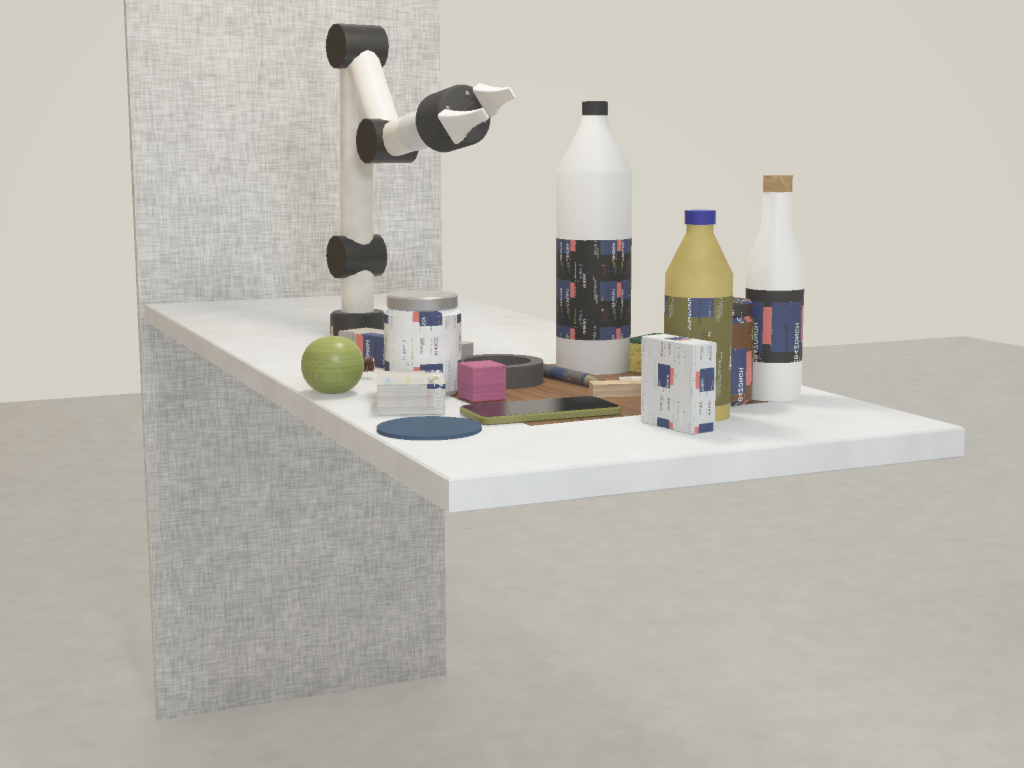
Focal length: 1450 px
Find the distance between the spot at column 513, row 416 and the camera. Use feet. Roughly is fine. Approximately 5 feet
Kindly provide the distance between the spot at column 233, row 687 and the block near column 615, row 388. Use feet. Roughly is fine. Approximately 4 feet
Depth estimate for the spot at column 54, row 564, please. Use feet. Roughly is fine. Approximately 11 feet
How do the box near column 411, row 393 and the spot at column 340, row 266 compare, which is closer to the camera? The box near column 411, row 393
